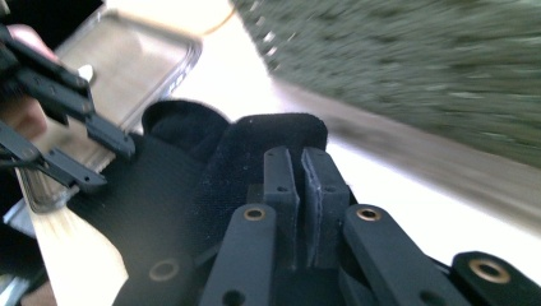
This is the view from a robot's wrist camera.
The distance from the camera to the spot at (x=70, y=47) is 42.0 centimeters.
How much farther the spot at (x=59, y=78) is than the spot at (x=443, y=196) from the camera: 8.1 centimeters.
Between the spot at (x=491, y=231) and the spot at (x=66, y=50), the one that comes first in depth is the spot at (x=491, y=231).
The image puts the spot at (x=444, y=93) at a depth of 11.0 centimeters.
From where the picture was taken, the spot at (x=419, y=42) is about 9.9 centimeters away.
